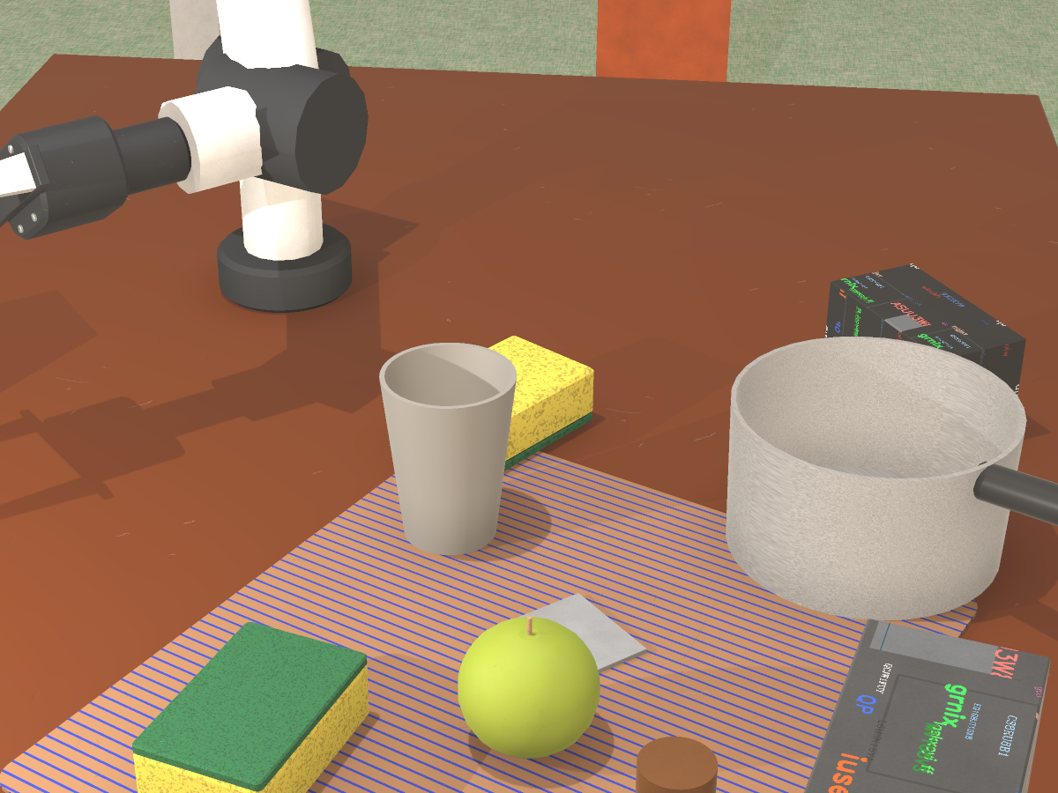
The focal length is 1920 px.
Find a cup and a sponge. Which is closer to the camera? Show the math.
Cup: pixel (449, 441), depth ~ 109.6 cm
Sponge: pixel (256, 717), depth ~ 95.0 cm
Depths: 95.0 < 109.6
Answer: sponge
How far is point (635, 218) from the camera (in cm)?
158.2
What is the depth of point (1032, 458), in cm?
125.3
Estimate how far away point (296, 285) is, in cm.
141.4
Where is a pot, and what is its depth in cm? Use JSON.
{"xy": [877, 433], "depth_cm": 121.7}
